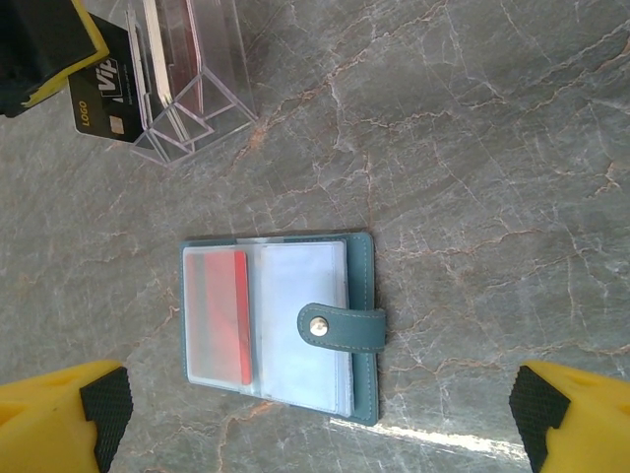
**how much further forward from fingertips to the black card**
18.0 cm

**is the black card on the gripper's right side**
nope

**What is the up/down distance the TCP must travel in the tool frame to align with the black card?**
4.7 cm up

